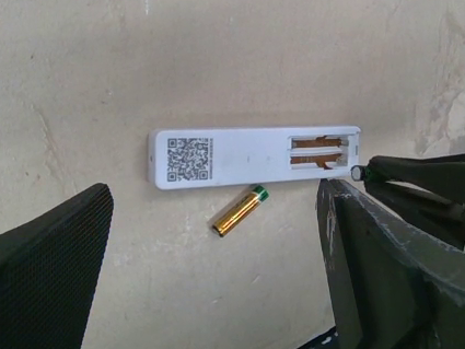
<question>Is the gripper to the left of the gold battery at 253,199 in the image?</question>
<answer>Yep.</answer>
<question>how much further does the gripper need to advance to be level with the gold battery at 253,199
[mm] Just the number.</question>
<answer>84</answer>
